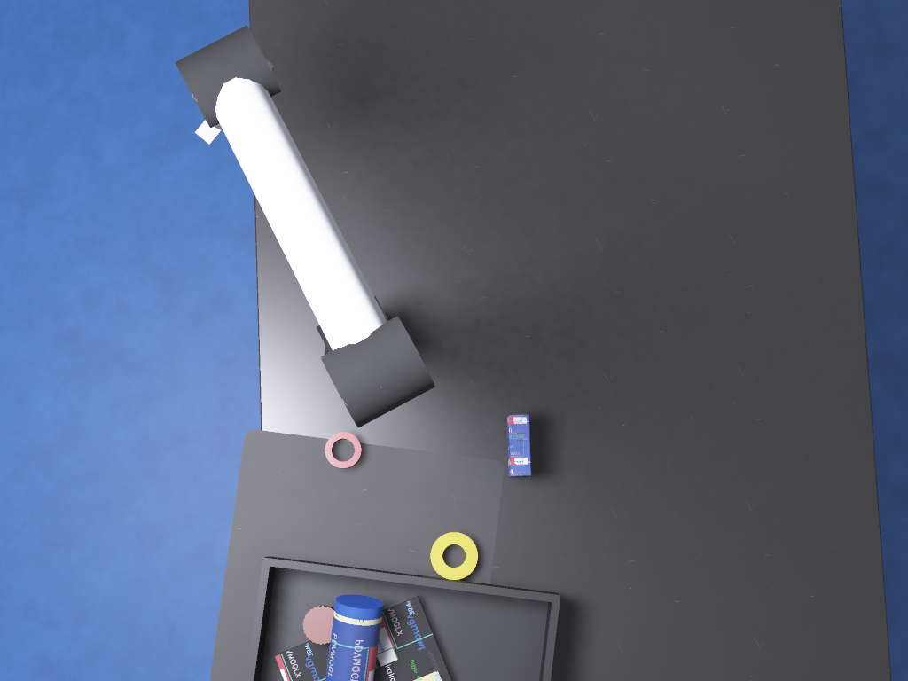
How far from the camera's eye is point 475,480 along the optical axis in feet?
7.171

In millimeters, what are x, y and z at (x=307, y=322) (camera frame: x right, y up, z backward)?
(-206, 26, -2213)

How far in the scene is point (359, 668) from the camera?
2.067 m

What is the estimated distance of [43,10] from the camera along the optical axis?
314.1 centimetres

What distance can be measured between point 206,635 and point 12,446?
523 millimetres

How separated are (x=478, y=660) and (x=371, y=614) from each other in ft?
0.608

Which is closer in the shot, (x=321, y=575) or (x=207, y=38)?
(x=321, y=575)

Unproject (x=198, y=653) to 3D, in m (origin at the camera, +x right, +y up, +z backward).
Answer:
(-0.487, -0.596, -2.992)

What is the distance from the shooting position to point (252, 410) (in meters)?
3.046

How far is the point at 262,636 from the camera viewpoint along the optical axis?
83.53 inches

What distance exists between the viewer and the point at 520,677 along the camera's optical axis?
215.1 cm

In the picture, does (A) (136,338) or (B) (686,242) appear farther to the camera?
(A) (136,338)

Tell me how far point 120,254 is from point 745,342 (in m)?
1.387

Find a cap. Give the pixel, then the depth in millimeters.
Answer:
(319, 624), 2124 millimeters

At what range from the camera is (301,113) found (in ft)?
7.374

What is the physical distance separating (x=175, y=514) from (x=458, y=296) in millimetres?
1050

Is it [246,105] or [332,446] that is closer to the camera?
[246,105]

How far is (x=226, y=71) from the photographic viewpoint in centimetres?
171.7
